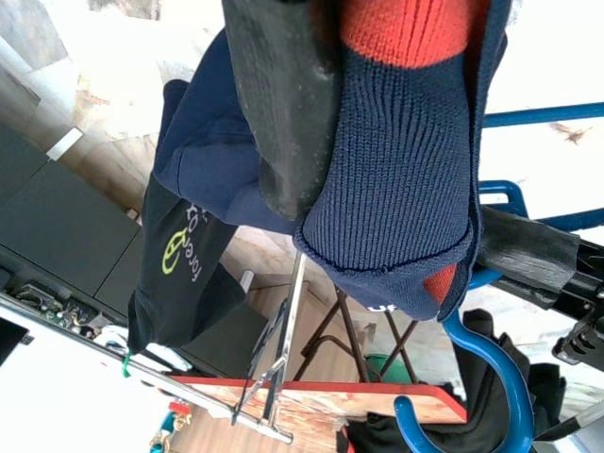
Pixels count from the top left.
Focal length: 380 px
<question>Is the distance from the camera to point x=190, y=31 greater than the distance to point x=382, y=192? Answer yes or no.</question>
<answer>Yes</answer>
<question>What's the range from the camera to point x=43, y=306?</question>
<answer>About 131.4 cm</answer>
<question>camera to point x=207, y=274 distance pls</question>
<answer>About 84.1 cm</answer>
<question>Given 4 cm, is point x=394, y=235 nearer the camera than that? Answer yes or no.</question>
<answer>No</answer>
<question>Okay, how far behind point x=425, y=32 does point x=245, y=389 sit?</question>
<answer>About 75.7 cm</answer>
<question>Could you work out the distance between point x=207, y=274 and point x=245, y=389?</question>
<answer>About 26.6 cm</answer>
